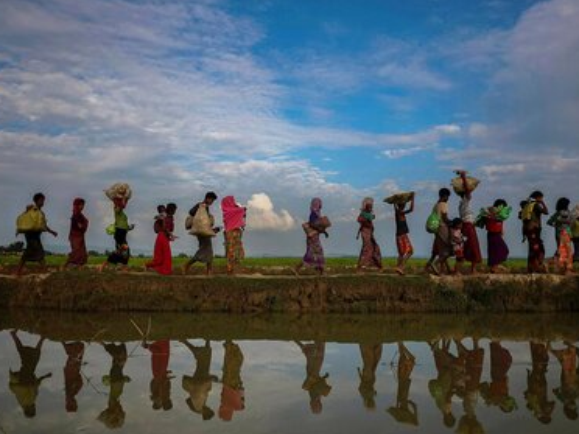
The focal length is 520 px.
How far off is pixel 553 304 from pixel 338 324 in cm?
587

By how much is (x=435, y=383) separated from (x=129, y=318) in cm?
768

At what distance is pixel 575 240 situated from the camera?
618 inches

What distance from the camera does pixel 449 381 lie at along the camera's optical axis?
18.4ft

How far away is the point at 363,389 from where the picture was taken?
17.6 feet

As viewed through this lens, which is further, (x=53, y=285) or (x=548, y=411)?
(x=53, y=285)

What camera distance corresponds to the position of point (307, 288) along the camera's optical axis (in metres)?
12.7

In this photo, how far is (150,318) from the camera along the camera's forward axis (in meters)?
10.9

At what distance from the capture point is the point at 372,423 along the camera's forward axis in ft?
14.0

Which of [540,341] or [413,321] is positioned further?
[413,321]

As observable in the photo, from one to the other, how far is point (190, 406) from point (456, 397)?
260 centimetres

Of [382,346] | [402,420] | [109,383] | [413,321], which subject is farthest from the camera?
[413,321]

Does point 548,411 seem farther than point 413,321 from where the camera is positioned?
No

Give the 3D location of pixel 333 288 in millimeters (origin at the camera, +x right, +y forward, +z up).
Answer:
(1100, 12575, -1777)

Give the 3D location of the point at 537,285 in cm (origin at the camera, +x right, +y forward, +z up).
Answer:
(624, 1267, -174)

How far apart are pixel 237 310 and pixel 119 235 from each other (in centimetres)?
472

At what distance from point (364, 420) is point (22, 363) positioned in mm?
4650

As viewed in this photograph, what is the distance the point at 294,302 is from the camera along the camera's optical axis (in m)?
12.6

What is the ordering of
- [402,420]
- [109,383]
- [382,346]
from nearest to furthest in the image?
[402,420]
[109,383]
[382,346]

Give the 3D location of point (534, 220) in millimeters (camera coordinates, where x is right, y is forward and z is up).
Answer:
(6891, 14261, -109)

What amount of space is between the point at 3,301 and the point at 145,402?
9.85m

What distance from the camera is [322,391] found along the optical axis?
17.4 feet

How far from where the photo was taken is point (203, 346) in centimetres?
797
